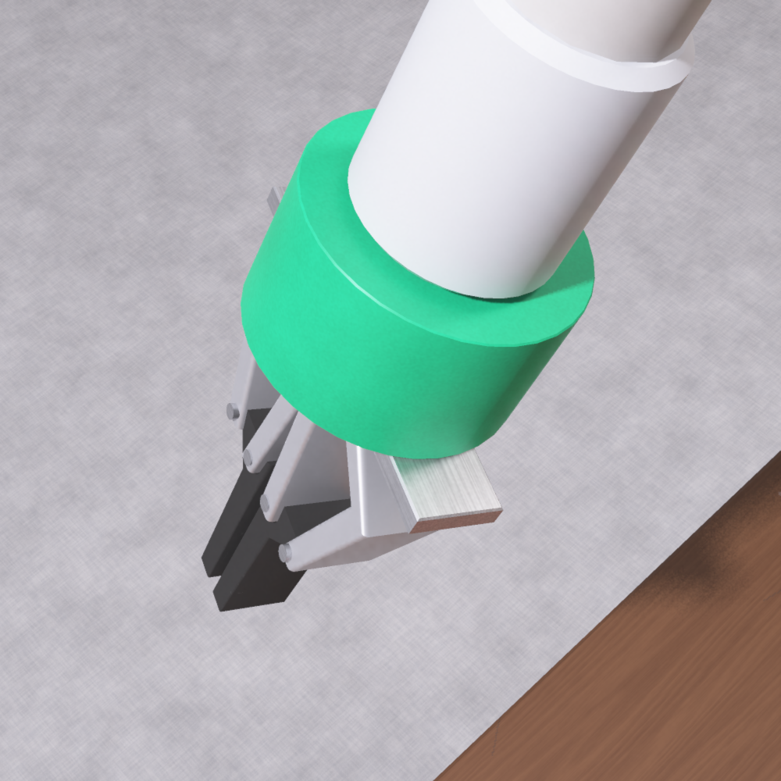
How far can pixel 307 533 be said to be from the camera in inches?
13.93

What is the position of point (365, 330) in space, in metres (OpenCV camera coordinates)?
(-0.005, -0.012, 0.293)

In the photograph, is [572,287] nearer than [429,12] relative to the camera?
No

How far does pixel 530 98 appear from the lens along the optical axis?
25.8 centimetres

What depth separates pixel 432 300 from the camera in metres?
0.294

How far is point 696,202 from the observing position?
1.860 metres

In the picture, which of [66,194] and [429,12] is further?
[66,194]

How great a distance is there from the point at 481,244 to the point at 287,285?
45mm

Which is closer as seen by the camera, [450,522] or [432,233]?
[432,233]

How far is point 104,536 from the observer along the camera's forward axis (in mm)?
1652

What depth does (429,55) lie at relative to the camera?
0.883ft

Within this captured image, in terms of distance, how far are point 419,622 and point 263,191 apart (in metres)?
0.683

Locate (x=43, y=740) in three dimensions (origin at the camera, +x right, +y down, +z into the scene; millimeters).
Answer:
(-361, 364, 1511)

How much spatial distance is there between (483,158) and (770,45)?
187.3 cm

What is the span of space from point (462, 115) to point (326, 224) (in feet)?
0.141

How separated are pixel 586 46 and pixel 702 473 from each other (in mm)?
1412

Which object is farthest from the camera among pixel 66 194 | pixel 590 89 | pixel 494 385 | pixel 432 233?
pixel 66 194

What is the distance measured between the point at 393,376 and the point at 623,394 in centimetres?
142.3

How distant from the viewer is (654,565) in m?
1.560

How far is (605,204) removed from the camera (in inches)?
73.78

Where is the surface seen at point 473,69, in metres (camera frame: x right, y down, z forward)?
(0.015, -0.058, 0.261)

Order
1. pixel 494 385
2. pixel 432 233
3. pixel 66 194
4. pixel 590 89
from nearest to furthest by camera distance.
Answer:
pixel 590 89, pixel 432 233, pixel 494 385, pixel 66 194

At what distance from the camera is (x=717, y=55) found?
2.016 meters
